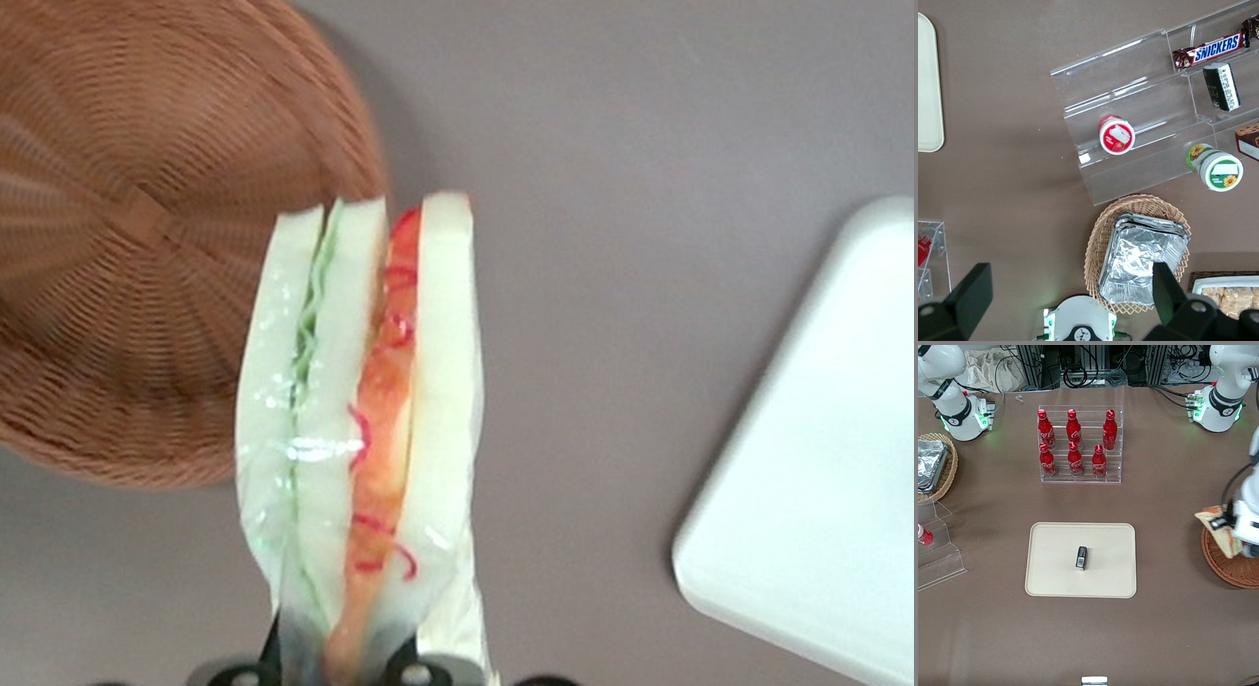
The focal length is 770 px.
**Question:** how about the spot at (56, 651), is it farther than 8.7 inches from the camera
(yes/no)
**Answer:** Yes.

**Question:** Where along the depth axis is the sandwich at (356, 452), counting from the camera in inches? Answer in a sentence.
**Answer:** I'd say 5.1 inches.

**Question:** Could you estimate how far the spot at (806, 179) is from the camera in inches? Answer in a sentence.
**Answer:** It's roughly 16.7 inches from the lens.

